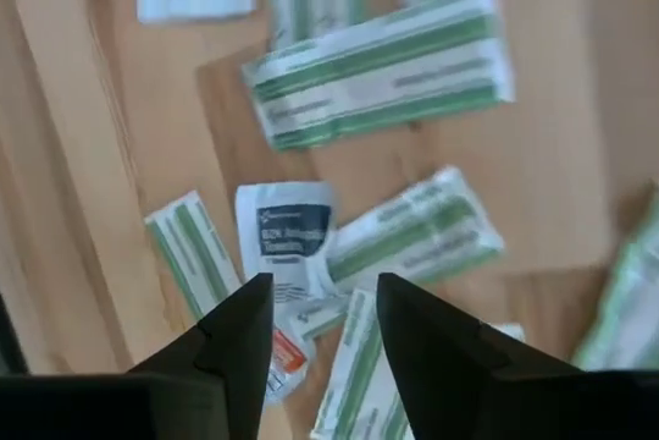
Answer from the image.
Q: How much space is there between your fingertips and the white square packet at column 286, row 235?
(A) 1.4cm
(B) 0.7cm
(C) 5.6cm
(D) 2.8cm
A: C
